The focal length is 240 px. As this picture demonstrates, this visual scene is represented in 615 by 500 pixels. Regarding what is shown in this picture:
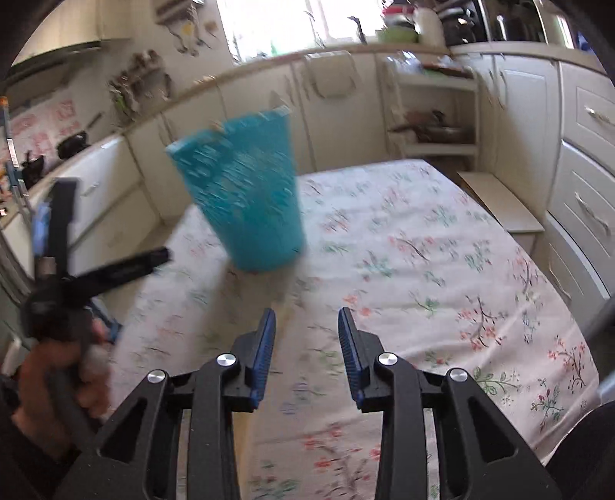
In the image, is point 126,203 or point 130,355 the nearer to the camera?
point 130,355

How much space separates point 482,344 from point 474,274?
0.264 feet

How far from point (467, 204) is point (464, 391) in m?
0.312

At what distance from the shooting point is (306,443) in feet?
0.401

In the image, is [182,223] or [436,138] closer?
[182,223]

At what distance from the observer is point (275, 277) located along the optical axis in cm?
25.8

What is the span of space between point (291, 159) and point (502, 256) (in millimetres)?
252

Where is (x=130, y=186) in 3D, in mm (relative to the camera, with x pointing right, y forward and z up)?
(-1094, 1113, 444)

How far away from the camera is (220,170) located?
17.7cm

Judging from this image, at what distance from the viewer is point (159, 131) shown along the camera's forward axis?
1.000 metres

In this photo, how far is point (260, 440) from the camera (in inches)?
5.00

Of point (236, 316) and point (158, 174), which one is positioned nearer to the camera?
point (236, 316)

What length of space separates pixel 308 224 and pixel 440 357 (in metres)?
0.235

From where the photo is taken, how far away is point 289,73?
0.816m

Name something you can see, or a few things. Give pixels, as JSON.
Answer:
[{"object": "bright window", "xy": [277, 27]}]

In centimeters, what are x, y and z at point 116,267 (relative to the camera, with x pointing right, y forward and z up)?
(-14.6, 13.7, -0.7)

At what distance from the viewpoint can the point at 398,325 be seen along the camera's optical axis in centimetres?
18.0

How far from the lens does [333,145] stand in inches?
40.79
